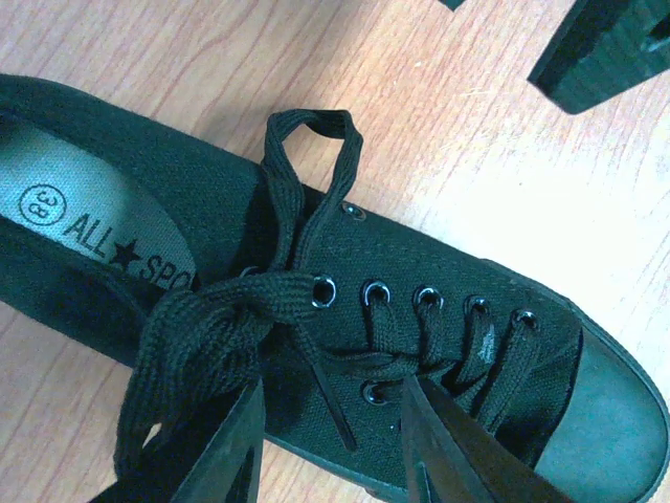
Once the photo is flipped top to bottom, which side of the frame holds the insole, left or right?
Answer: left
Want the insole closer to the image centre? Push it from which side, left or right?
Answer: left
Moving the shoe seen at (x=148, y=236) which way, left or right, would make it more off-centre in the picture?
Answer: left
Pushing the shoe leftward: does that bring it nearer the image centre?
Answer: no
